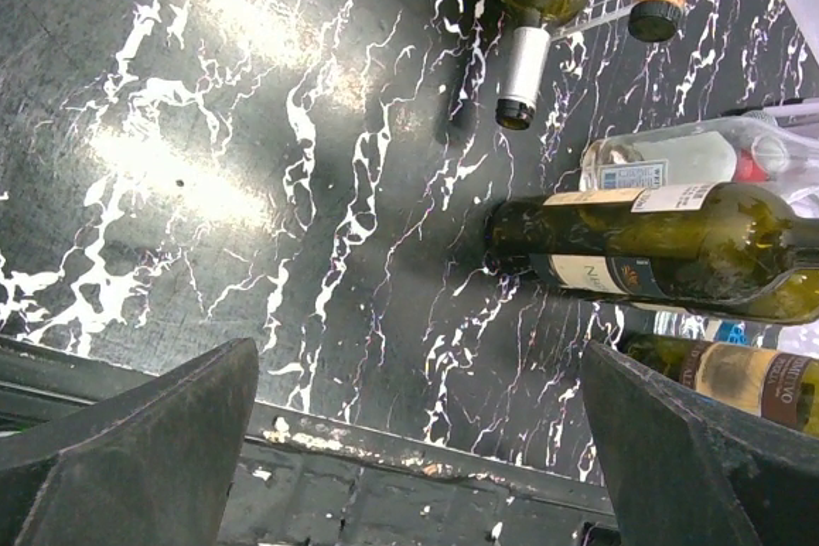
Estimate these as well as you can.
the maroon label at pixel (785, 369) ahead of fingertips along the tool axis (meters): 0.16
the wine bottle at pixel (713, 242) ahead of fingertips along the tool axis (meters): 0.14
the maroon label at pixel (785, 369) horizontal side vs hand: right
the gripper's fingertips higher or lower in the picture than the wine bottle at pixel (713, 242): lower
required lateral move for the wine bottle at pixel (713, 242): right
